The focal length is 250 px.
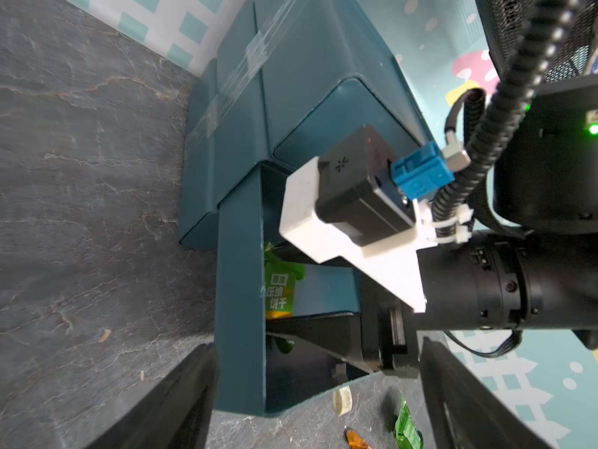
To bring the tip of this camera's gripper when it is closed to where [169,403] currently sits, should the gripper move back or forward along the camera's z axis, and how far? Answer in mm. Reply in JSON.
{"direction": "back", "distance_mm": 23}

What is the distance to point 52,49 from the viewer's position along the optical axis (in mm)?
257

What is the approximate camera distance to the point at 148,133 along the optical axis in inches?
11.43

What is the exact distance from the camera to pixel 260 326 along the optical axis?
0.462 feet

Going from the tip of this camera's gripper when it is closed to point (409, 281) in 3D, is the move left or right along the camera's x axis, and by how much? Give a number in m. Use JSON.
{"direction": "right", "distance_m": 0.047}

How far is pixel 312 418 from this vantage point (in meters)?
0.29

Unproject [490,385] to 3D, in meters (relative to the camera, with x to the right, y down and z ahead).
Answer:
(0.491, 0.387, 0.619)

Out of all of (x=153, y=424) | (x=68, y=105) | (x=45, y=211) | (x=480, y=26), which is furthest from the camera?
(x=480, y=26)

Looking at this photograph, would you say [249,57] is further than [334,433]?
No

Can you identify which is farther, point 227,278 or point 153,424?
point 227,278

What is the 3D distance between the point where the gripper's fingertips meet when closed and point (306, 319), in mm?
60

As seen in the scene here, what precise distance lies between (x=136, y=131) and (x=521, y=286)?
0.35 m

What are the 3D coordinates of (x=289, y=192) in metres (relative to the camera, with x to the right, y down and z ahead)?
(-0.004, -0.013, 0.106)

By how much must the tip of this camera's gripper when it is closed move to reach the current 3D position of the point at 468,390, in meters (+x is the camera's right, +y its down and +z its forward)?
(0.037, -0.008, -0.034)

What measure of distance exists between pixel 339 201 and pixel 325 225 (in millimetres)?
12

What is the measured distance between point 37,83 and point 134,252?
16.4 centimetres

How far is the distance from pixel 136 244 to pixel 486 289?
0.27 metres

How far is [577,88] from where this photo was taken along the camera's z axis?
0.08 metres

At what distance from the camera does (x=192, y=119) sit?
31.1 cm

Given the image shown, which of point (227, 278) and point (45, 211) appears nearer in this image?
point (227, 278)

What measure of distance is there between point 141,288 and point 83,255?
0.05 meters

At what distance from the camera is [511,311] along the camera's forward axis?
5.21 inches

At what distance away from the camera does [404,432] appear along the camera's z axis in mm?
353

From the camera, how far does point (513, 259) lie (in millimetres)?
131

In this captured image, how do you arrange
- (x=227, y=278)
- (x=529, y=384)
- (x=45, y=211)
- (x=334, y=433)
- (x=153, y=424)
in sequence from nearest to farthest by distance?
1. (x=153, y=424)
2. (x=227, y=278)
3. (x=45, y=211)
4. (x=334, y=433)
5. (x=529, y=384)

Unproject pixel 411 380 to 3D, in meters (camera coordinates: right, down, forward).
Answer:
(0.208, 0.267, 0.453)

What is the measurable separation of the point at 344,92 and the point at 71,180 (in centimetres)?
23.7
